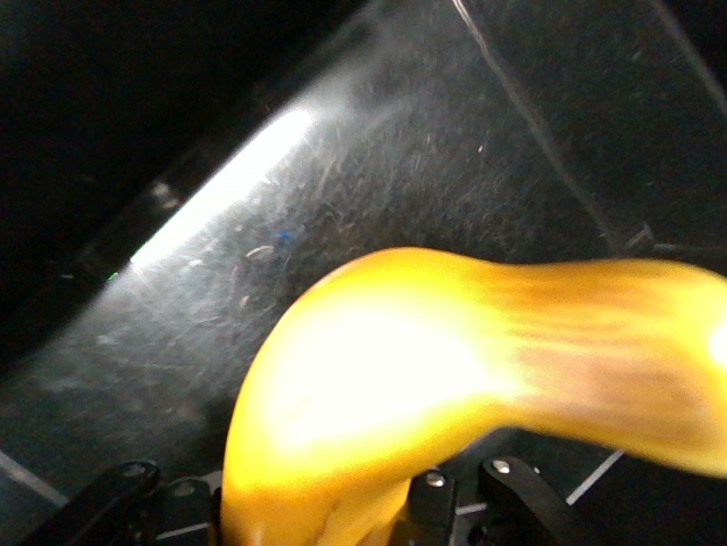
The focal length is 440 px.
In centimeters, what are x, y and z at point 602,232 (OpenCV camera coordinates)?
(9.9, -1.9, 18.4)

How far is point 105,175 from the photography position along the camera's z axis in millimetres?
133

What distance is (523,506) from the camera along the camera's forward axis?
0.102 m

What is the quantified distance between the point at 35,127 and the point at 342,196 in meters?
0.093

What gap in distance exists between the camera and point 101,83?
0.104 m

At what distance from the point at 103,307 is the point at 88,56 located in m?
0.091

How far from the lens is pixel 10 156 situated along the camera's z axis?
10.0 centimetres

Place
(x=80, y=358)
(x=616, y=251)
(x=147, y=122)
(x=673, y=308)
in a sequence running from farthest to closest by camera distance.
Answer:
(x=616, y=251)
(x=80, y=358)
(x=147, y=122)
(x=673, y=308)

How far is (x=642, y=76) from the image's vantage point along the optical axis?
17.7 cm

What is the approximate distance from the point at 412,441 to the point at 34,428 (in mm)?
147

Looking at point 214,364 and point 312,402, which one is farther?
point 214,364

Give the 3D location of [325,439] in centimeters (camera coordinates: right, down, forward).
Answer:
(-0.9, 3.4, 9.1)

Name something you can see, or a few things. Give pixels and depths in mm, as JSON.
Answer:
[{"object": "banana", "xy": [454, 365], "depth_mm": 91}]

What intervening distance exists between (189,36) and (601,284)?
0.121m

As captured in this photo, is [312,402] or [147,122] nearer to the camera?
[312,402]

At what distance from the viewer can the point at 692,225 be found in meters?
0.190

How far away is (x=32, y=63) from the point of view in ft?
0.285

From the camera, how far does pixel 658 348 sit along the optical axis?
3.49 inches
